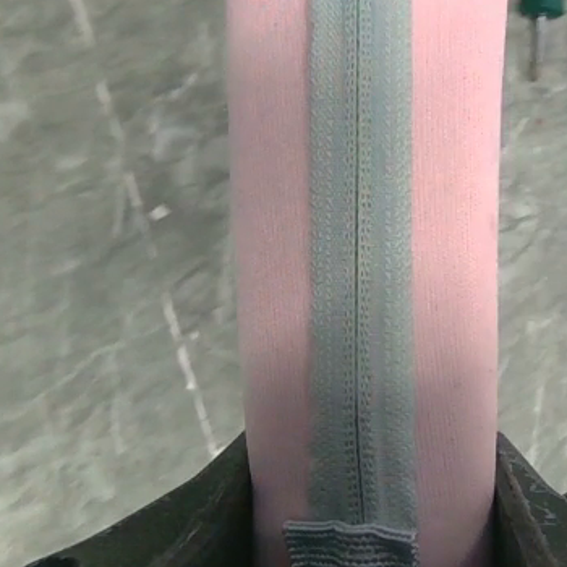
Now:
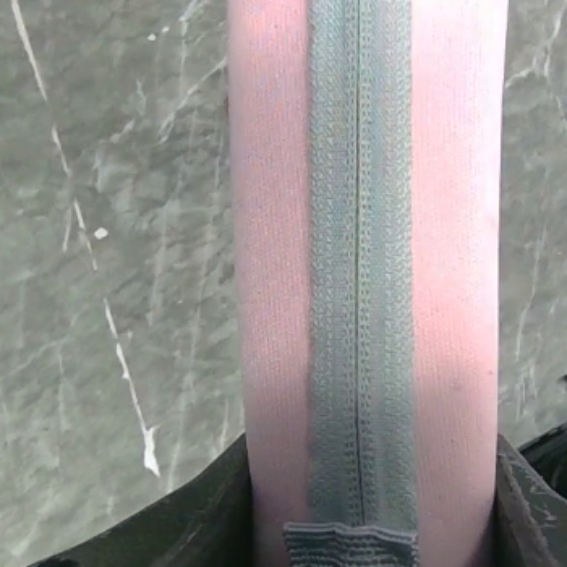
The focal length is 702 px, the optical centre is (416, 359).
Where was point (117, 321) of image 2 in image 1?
[180, 320]
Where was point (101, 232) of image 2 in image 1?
[159, 211]
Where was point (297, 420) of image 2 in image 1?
moved
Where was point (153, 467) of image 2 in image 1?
hidden
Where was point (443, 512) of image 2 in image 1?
moved
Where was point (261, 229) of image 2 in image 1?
moved
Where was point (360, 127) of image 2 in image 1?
moved
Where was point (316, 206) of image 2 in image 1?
moved
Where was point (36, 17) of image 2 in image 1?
out of view
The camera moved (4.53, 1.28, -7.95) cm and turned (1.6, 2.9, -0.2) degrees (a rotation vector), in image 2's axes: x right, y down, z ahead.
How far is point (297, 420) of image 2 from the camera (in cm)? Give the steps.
Same point in image 1: it moved, so can't triangulate
Depth by eye ~ 9.8 cm
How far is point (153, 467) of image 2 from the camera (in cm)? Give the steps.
Same point in image 1: hidden, so can't triangulate
Depth by eye ~ 43.6 cm
